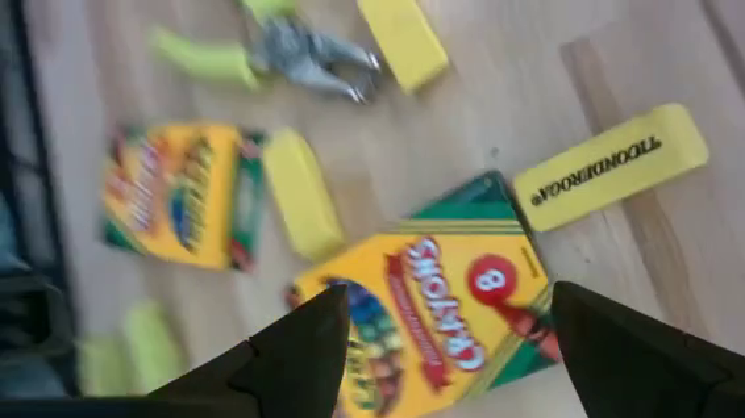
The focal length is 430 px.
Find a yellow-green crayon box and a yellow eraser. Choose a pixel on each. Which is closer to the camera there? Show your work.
Yellow-green crayon box: pixel (410, 327), depth ≈ 16.1 cm
Yellow eraser: pixel (612, 166), depth ≈ 13.5 cm
Compare the depths: 13.5 < 16.1
Answer: yellow eraser
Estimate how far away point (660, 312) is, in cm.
13.8
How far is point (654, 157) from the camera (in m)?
0.130
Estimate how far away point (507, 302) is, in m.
0.148
